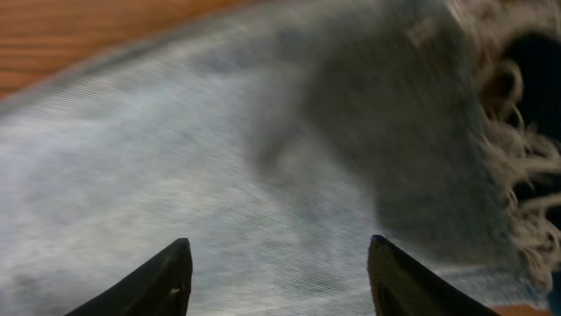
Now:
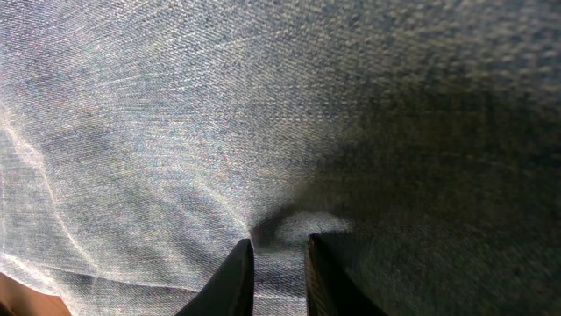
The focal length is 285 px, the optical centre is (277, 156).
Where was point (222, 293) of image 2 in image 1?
on the gripper
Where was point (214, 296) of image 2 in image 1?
on the gripper
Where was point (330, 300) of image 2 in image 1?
on the gripper
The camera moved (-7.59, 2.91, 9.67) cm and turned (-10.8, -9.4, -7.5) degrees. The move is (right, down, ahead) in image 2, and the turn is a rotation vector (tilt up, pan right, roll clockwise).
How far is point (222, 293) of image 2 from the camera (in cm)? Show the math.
Same point in image 1: it moves with the camera, so can't triangulate
Depth: about 6.0 cm
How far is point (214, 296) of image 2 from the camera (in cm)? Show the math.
Same point in image 1: it moves with the camera, so can't triangulate
Depth: about 5.9 cm
